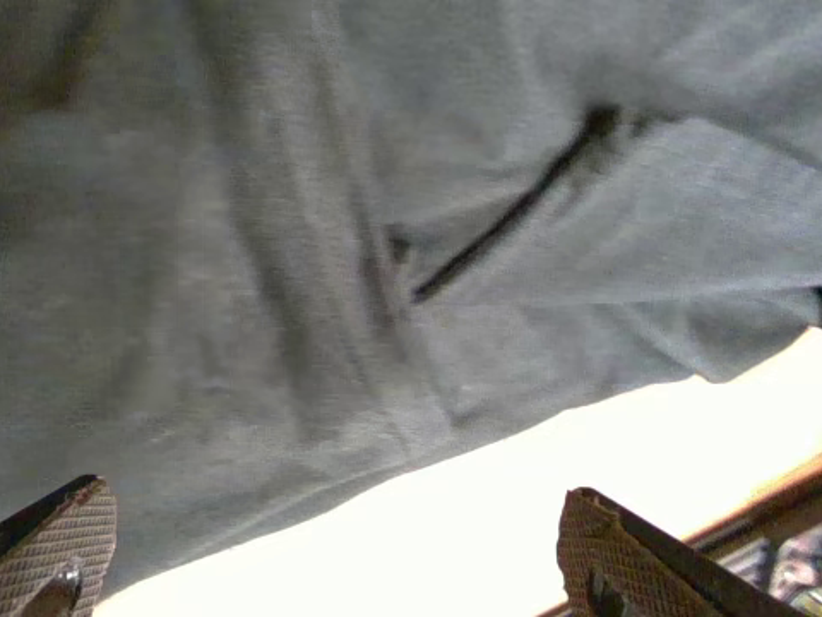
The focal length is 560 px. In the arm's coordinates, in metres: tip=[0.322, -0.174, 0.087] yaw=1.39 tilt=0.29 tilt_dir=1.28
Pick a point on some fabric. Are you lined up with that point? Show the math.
Fabric: pixel (233, 249)
Going straight down, the gripper lands at: (254, 286)
Offset right in the image ≈ -0.005 m
Offset up in the image ≈ 0.013 m
Image right, in the arm's axes = (cos(yaw), sin(yaw)) = (cos(1.39), sin(1.39)) = (0.180, 0.984)
Image up, in the arm's axes = (-sin(yaw), cos(yaw)) = (-0.984, 0.180)
Move = offset right × image right + offset up × image up = -0.005 × (0.180, 0.984) + 0.013 × (-0.984, 0.180) = (-0.014, -0.003) m
Goal = tip + move = (0.322, -0.174) + (-0.014, -0.003) = (0.308, -0.177) m
Distance to move = √((-0.014)² + (-0.003)²) = 0.014 m
Lined up (within 0.02 m)? 0.014 < 0.02, so yes
